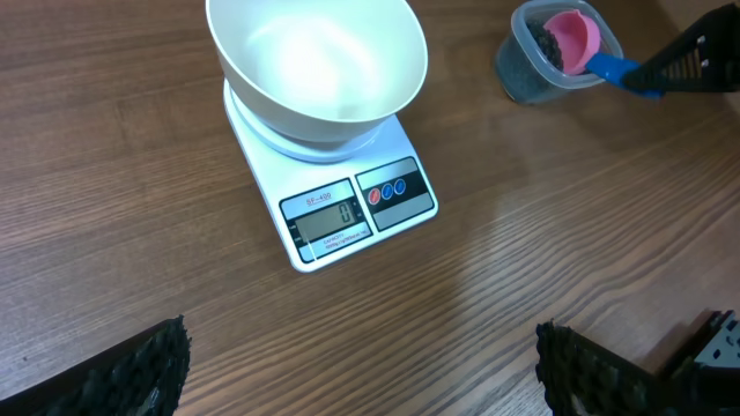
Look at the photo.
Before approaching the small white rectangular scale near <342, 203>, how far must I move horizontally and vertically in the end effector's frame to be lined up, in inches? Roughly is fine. left by 1 inch, down by 3 inches
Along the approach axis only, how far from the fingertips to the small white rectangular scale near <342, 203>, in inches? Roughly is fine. 9 inches
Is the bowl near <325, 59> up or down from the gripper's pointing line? up
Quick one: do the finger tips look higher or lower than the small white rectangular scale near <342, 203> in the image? lower
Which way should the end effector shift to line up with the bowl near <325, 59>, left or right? left
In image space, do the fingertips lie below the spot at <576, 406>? no
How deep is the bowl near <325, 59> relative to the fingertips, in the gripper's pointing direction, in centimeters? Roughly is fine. 30 centimeters
